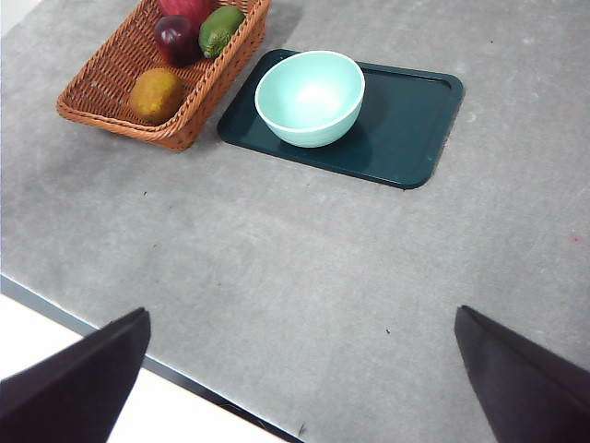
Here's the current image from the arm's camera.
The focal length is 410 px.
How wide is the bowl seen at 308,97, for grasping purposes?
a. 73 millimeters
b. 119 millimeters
b. 119 millimeters
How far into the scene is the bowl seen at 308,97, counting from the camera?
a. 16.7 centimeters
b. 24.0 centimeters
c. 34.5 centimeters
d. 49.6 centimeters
d. 49.6 centimeters
